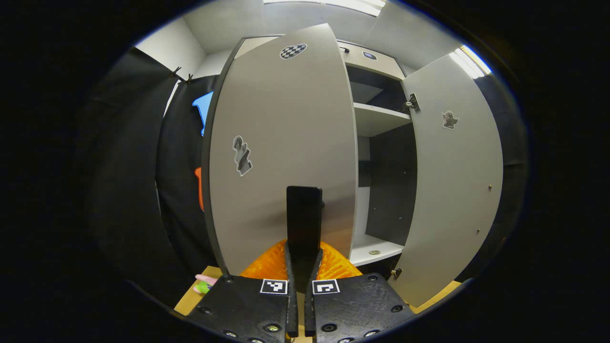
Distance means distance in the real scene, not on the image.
**Question:** I'm wondering how far point (271, 120) is from point (267, 82).
**Answer:** 8.9 cm

**Question:** What depth would a depth sensor at the camera report for point (244, 110)?
**Answer:** Roughly 22.4 cm from the viewpoint.

**Question:** If I'm looking through this camera, how far away is point (385, 138)?
**Answer:** The camera is 46.5 cm from point (385, 138).

**Question:** How long would a straight line from point (244, 110) to point (418, 106) be?
**Answer:** Close to 40.2 cm.

**Question:** What's the distance from my viewpoint to point (267, 82)?
**Answer:** 21.6 cm.

**Question:** What's the front-to-back distance from point (292, 231) to point (271, 120), relative to the camera?
**Answer:** That's about 9.4 cm.

